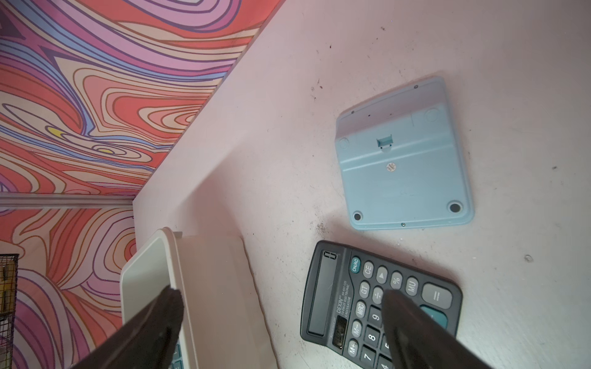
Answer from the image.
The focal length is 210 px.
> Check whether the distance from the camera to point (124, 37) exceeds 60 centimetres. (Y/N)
N
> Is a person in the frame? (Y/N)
N
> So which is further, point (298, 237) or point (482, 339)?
point (298, 237)
